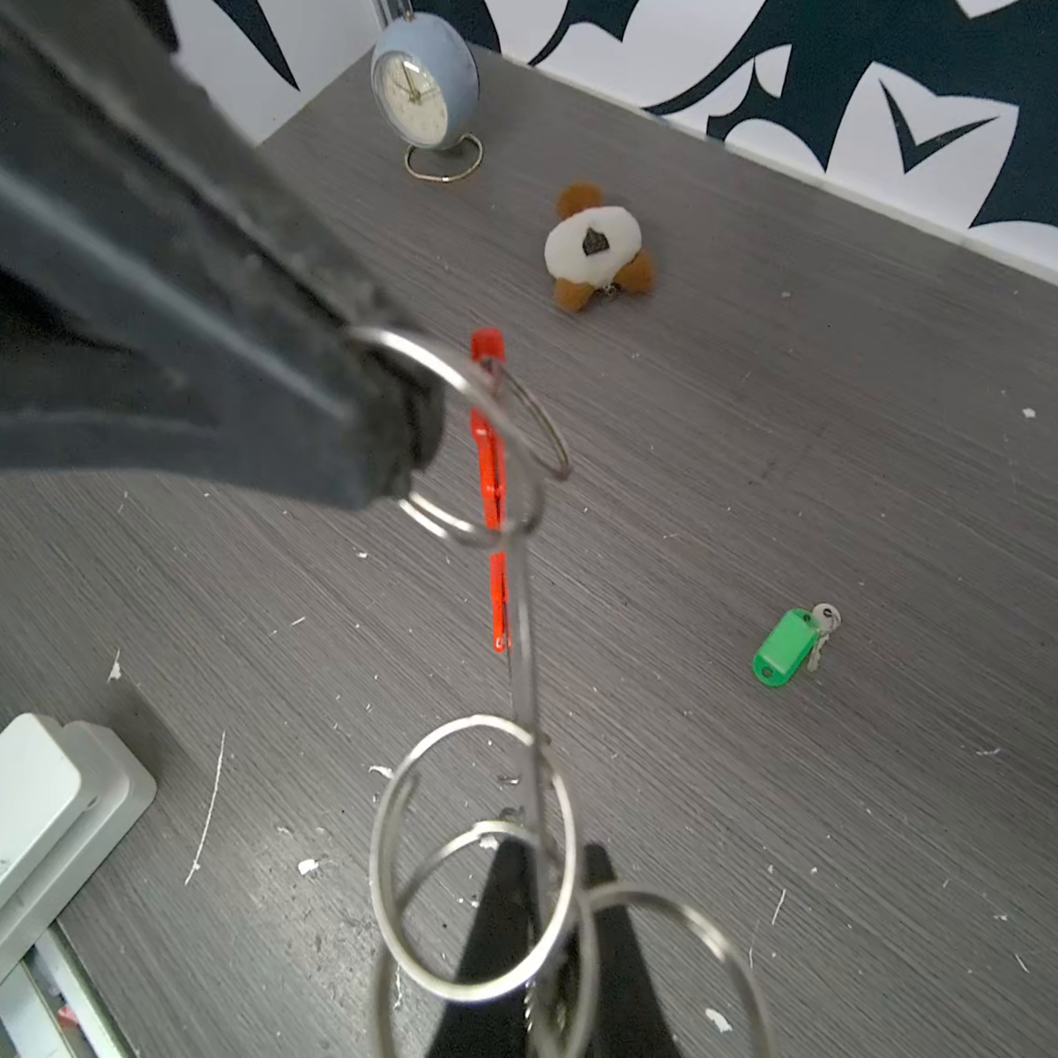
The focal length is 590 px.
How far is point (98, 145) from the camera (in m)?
0.044
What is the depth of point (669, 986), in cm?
29.5
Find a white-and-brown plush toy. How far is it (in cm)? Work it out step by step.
Pixel: (596, 258)
Endpoints: (545, 255), (639, 230)
Size in pixels = sqrt((639 - 545)**2 + (255 - 230)**2) = 97 px
Real size ~ 7.5 cm
Depth = focal length * real size / size in pixels = 590 * 7.5 / 97 = 45.6 cm
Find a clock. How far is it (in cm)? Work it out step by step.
Pixel: (426, 85)
Endpoints: (377, 101), (479, 92)
Size in pixels = sqrt((479 - 377)**2 + (101 - 92)**2) = 102 px
Real size ~ 9.2 cm
Depth = focal length * real size / size in pixels = 590 * 9.2 / 102 = 53.2 cm
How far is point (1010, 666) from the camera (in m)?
0.331
